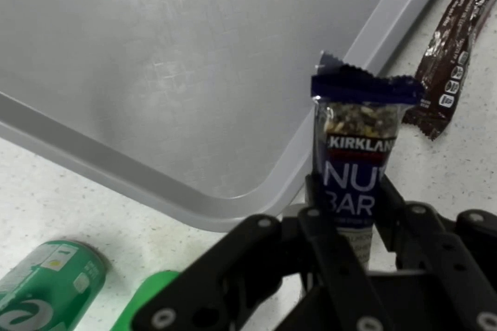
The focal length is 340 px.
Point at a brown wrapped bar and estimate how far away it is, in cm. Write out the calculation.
Location: (448, 71)
Endpoints: (424, 54), (467, 70)
Apparent size = sqrt((467 - 424)**2 + (70 - 54)**2) = 46 px
Physical size ~ 2.6 cm
Depth = focal length * physical size / apparent size = 340 * 2.6 / 46 = 19.2 cm
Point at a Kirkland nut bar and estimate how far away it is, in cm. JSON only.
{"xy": [358, 131], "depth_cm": 13.5}
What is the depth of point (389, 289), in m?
0.088
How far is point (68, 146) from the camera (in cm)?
22.0
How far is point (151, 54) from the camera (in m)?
0.212
